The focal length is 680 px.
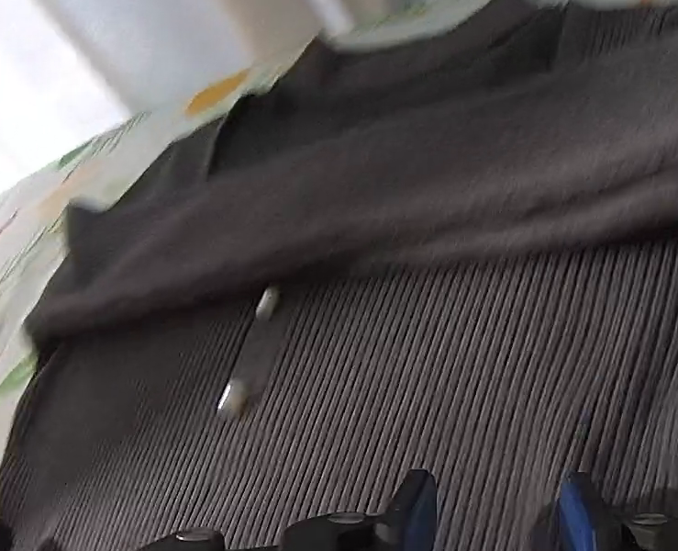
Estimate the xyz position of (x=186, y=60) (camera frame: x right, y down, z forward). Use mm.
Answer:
(-142, -190, 582)

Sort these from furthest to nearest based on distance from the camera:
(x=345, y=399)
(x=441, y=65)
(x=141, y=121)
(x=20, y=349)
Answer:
1. (x=141, y=121)
2. (x=20, y=349)
3. (x=441, y=65)
4. (x=345, y=399)

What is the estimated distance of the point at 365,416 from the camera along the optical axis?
0.744 feet

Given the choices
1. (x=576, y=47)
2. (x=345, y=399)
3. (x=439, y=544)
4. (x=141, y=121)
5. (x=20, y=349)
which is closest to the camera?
(x=439, y=544)

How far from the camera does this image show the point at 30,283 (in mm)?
513

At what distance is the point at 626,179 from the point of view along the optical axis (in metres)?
0.21

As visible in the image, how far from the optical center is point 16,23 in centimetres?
58.8

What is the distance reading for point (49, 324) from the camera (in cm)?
36.9

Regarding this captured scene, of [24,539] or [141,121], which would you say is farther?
[141,121]

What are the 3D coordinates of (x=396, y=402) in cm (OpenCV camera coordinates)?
(1.9, 4.2, 22.3)

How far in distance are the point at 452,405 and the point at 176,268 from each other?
17.3 centimetres

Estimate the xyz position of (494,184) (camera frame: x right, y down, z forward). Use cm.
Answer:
(5.6, -3.4, 24.5)

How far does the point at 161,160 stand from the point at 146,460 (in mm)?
259

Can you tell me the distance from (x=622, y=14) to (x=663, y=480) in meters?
0.24

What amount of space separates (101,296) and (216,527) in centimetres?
16.7

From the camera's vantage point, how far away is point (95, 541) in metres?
0.26

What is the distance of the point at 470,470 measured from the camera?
0.19 metres

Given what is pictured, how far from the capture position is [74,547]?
0.27 m

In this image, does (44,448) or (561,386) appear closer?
(561,386)

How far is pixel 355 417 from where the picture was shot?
228mm

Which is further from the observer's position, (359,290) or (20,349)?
(20,349)

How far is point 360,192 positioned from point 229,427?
0.11m

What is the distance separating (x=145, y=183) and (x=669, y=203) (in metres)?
0.37
